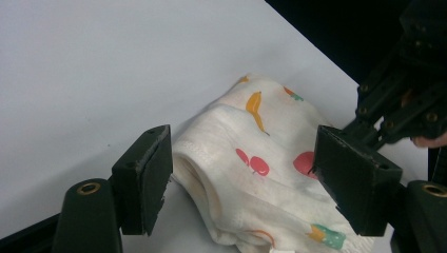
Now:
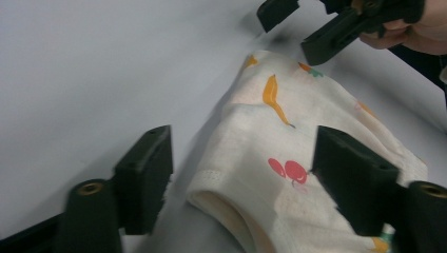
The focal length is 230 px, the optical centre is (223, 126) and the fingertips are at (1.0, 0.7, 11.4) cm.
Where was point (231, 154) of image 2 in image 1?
[205, 134]
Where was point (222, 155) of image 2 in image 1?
[197, 133]
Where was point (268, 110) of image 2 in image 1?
[248, 115]
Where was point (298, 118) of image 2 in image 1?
[275, 130]
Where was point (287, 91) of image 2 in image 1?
[269, 107]
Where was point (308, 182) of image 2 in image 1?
[268, 176]
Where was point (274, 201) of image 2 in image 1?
[232, 176]
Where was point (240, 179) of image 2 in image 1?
[208, 152]
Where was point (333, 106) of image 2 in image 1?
[308, 127]
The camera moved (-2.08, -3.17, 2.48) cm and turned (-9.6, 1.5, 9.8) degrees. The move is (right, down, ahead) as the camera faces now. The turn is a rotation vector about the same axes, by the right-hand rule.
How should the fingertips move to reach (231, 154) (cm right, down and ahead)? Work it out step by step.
In image 1: (205, 134)
Lens distortion: small
With the camera's turn undone = (205, 134) rotated by (9.6, -1.5, -9.8) degrees = (197, 99)
Shift in y = 99 − 154 = -55 px
Pixels from centre = 99 − 126 = -27 px
Depth = (focal length × move down − pixels from centre × move ahead) / shift = (230 × (-3.17) − (-27) × 2.48) / (-55) = (-729.1 − (-66.96)) / (-55) = -662.14 / (-55) = 12.0 cm
Right of the camera = (x − centre x) × depth / focal length = (231 − 223) × 12.0 / 230 = 0.4 cm
Down from the camera = (y − centre y) × depth / focal length = (154 − 126) × 12.0 / 230 = 1.5 cm
Offset = (right, down, depth) − fingertips = (0.4, 1.5, 12.0) − (1.0, 0.7, 11.4) = (-0.6, 0.8, 0.6) cm
Would closing now pinch that exact spot? yes
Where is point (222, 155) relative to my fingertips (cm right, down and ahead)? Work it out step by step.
In image 1: (197, 133)
Lens distortion: small
With the camera's turn undone = (197, 133) rotated by (9.6, -1.5, -9.8) degrees = (189, 99)
Shift in y = 99 − 155 = -56 px
Pixels from centre = 99 − 126 = -27 px
Depth = (focal length × move down − pixels from centre × move ahead) / shift = (230 × (-3.17) − (-27) × 2.48) / (-56) = (-729.1 − (-66.96)) / (-56) = -662.14 / (-56) = 11.8 cm
Right of the camera = (x − centre x) × depth / focal length = (222 − 223) × 11.8 / 230 = -0.1 cm
Down from the camera = (y − centre y) × depth / focal length = (155 − 126) × 11.8 / 230 = 1.5 cm
Offset = (right, down, depth) − fingertips = (-0.1, 1.5, 11.8) − (1.0, 0.7, 11.4) = (-1.1, 0.8, 0.4) cm
Would closing now pinch that exact spot? yes
